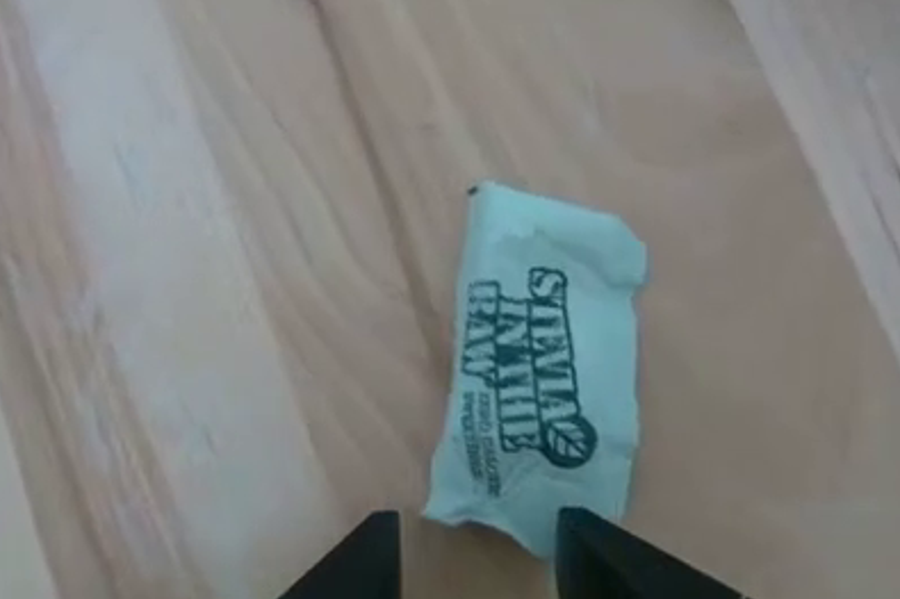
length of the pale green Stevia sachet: 6 centimeters.
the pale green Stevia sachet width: 3 centimeters.
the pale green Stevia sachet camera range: 12 centimeters.
